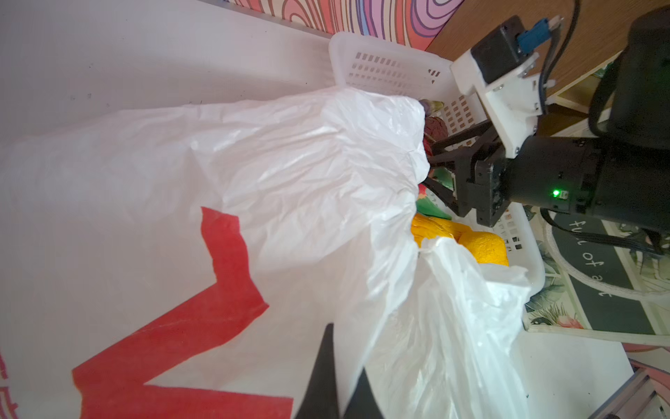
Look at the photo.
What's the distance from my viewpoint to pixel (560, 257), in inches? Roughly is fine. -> About 15 in
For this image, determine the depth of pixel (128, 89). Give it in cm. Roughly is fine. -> About 28 cm
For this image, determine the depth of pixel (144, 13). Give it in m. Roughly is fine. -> About 0.32 m
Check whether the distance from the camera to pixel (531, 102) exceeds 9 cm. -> Yep
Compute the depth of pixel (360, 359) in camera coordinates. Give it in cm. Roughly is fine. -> About 7 cm
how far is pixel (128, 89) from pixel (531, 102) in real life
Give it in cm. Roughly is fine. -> About 43 cm
